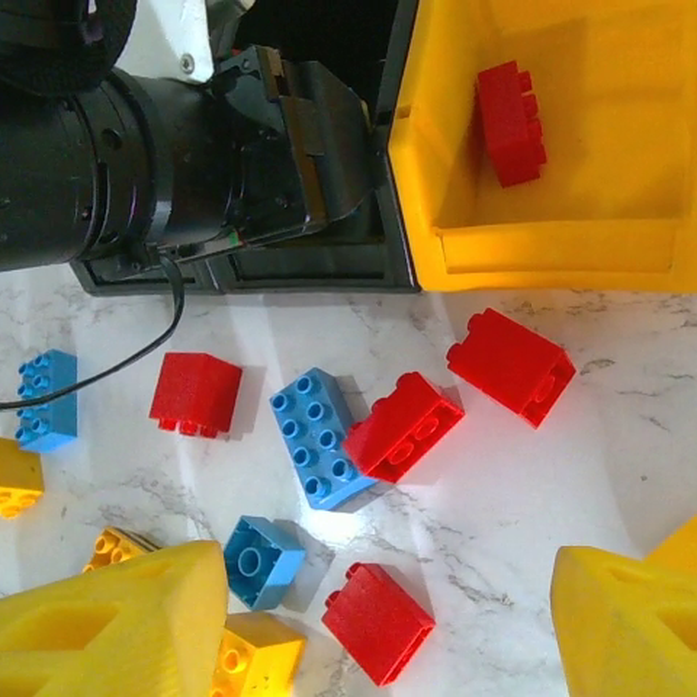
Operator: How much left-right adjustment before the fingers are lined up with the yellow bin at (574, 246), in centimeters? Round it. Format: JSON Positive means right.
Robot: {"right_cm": 7}
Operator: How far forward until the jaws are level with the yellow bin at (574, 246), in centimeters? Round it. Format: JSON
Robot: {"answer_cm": 16}
